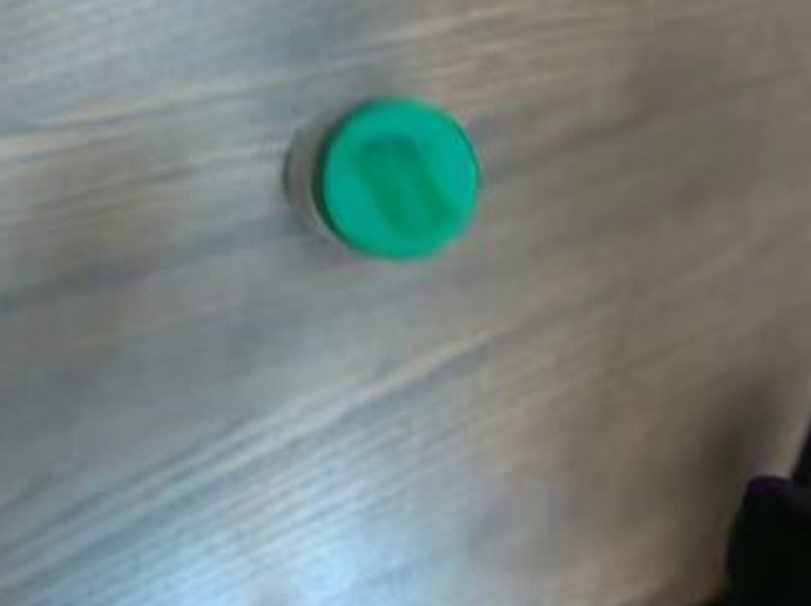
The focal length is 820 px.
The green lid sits 0.331 m from the camera.
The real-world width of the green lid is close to 0.068 m.
